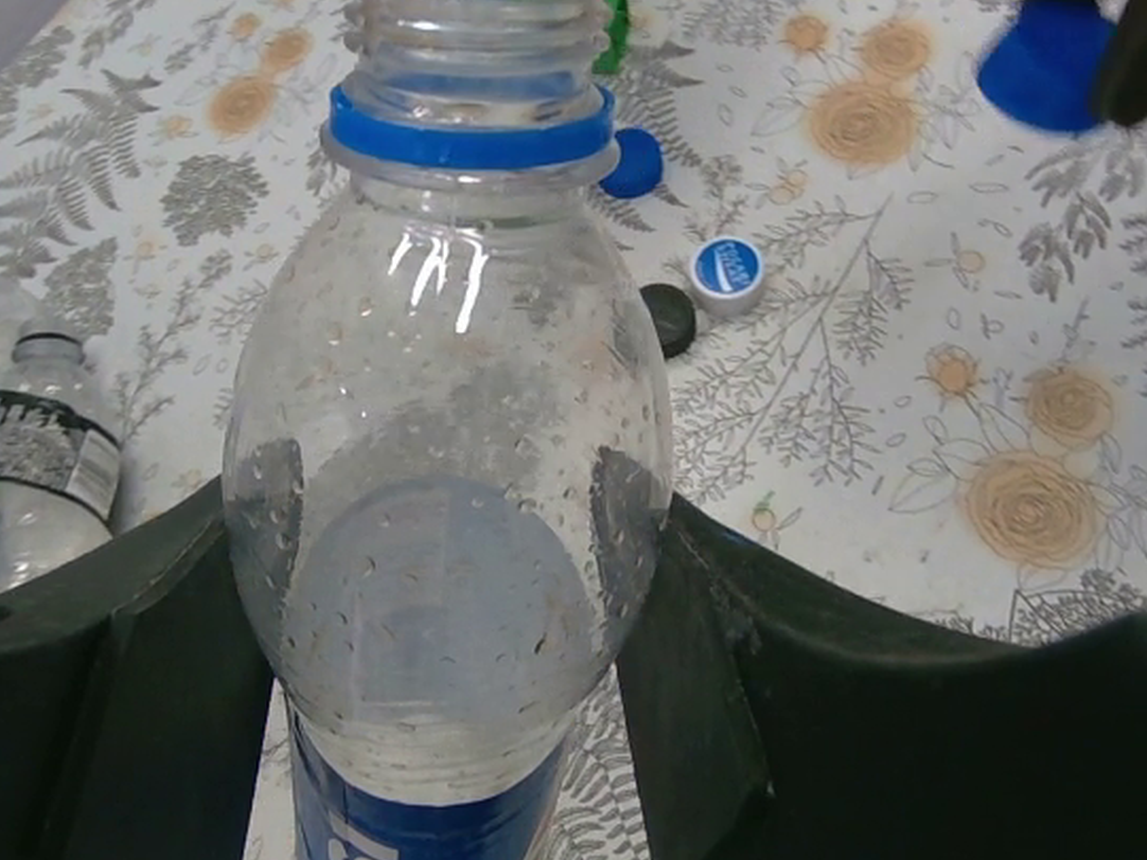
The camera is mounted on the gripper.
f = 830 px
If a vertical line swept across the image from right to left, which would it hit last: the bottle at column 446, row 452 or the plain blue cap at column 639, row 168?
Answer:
the bottle
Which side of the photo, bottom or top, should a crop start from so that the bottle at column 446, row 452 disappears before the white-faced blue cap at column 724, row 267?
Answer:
bottom
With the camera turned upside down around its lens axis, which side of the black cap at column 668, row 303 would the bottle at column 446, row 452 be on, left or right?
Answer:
right
